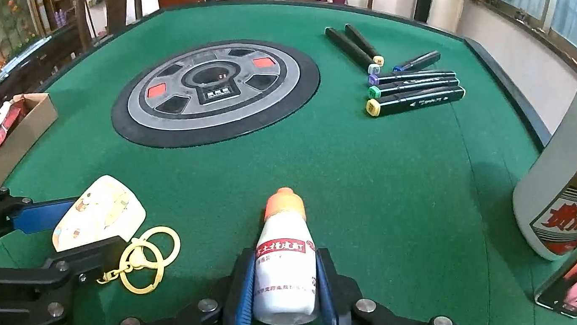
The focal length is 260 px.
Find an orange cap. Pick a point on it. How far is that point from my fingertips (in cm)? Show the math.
Where the fingertips would meet: pixel (284, 260), depth ≈ 12.9 cm
Orange cap: pixel (285, 199), depth ≈ 13.1 cm
Ahead = object depth - fingertip depth = 13.1 - 12.9 = 0.2 cm
Right of the fingertips ≈ 0.0 cm
Down from the fingertips ≈ -3.1 cm
Total distance = √(ahead² + right² + down²) = √(0.2² + 0.0² + (-3.1)²) = 3.1 cm
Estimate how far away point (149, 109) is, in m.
0.221
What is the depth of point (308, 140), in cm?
18.7
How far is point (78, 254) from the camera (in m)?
0.093
